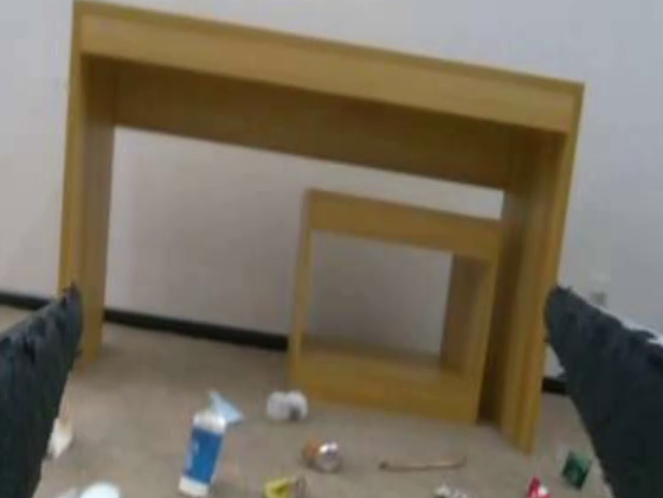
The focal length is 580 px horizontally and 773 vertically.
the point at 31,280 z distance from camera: 80 inches
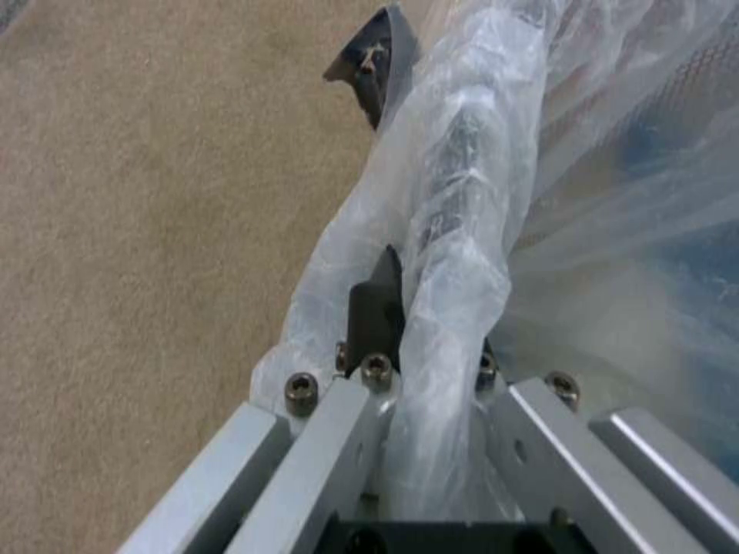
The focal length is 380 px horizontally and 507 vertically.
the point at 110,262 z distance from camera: 16 inches
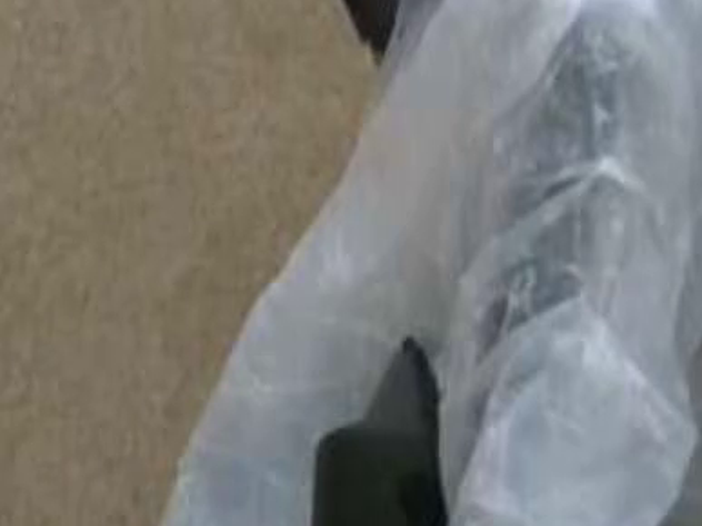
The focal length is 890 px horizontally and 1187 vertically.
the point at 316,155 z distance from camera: 18 inches
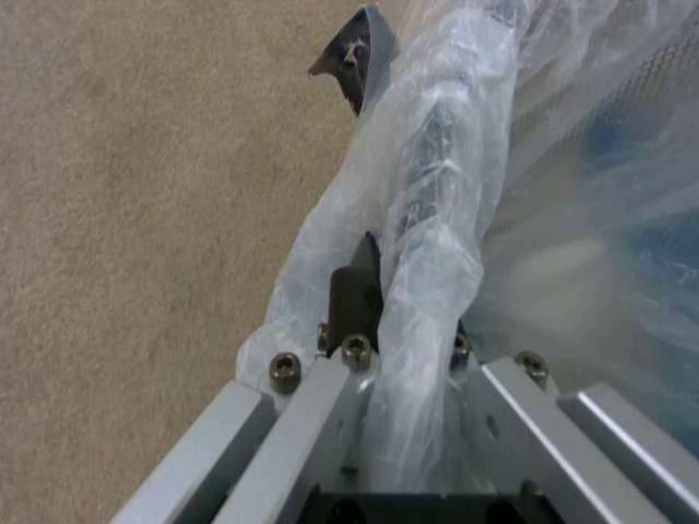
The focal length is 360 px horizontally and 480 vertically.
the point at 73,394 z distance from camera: 13 inches
